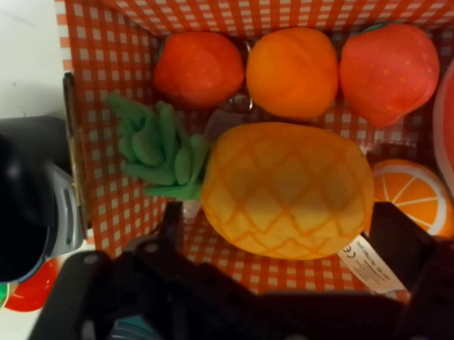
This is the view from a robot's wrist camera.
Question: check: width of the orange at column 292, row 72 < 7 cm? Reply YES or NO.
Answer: YES

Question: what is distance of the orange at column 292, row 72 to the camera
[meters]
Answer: 0.195 m

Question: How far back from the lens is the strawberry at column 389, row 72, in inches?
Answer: 7.2 in

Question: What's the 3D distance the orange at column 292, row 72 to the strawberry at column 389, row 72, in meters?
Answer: 0.049 m

